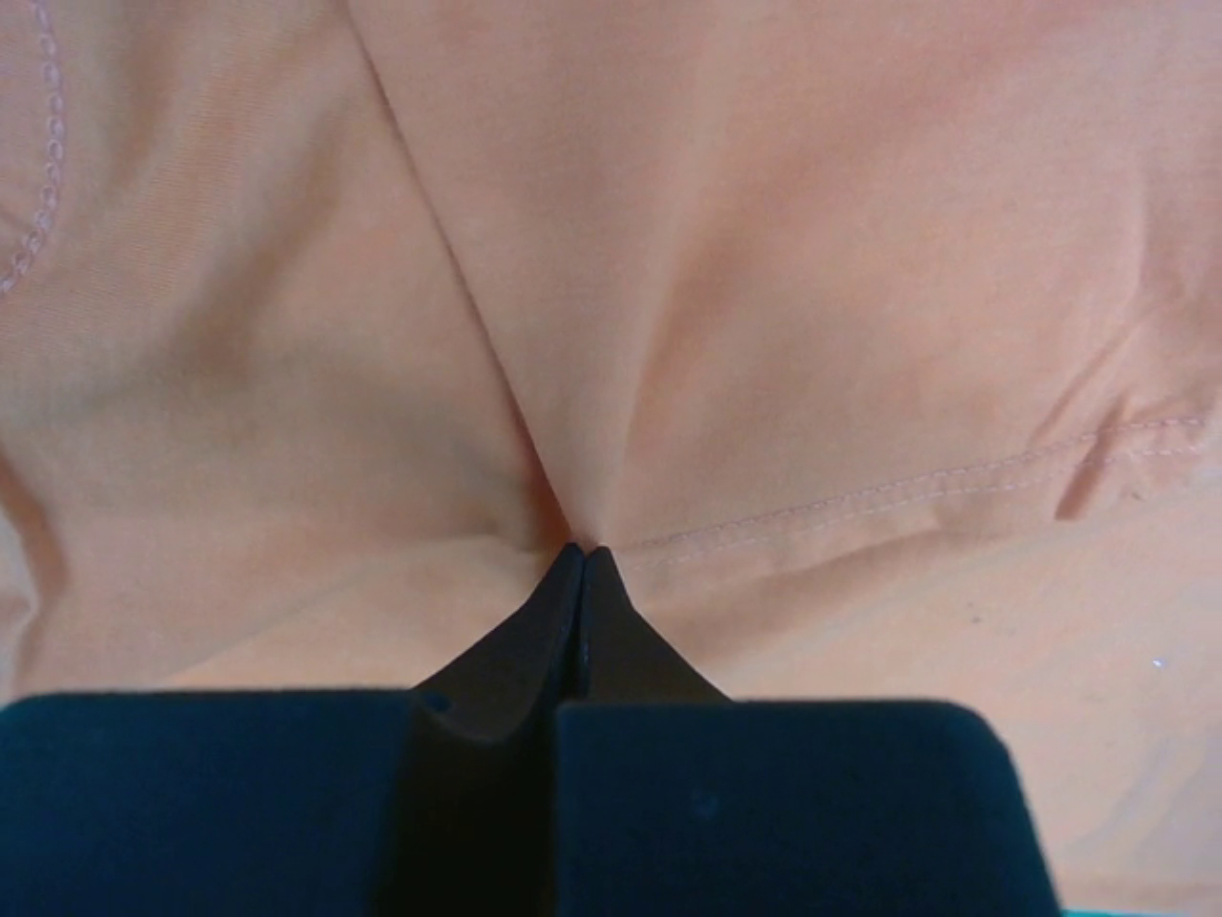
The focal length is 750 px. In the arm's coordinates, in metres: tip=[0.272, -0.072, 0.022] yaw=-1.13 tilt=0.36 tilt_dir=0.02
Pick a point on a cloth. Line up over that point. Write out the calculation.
Cloth: pixel (816, 306)
Spot straight below the gripper: (577, 501)
Offset right in the image ≈ 0.050 m
Offset up in the image ≈ 0.042 m
Image right, in the arm's axes = (cos(yaw), sin(yaw)) = (cos(-1.13), sin(-1.13)) = (0.427, -0.904)
Image up, in the arm's axes = (-sin(yaw), cos(yaw)) = (0.904, 0.427)
Move = offset right × image right + offset up × image up = 0.050 × (0.427, -0.904) + 0.042 × (0.904, 0.427) = (0.059, -0.027) m
Target = tip + move = (0.272, -0.072) + (0.059, -0.027) = (0.331, -0.099) m
Length of the move = √(0.059² + (-0.027)²) = 0.065 m
Lined up before moving (within 0.02 m)? 0.065 ≥ 0.02, so no
